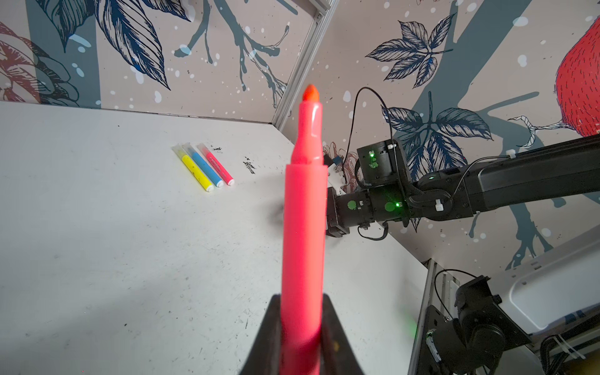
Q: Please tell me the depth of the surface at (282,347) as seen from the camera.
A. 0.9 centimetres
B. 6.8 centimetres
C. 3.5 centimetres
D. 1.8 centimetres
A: B
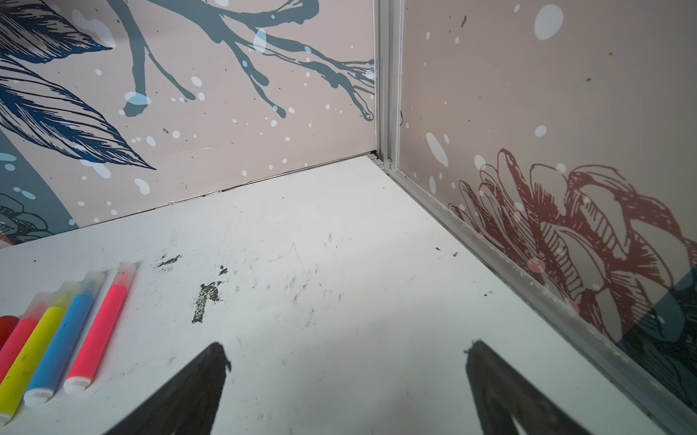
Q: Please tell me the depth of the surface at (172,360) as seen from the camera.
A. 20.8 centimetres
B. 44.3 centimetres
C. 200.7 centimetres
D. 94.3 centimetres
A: A
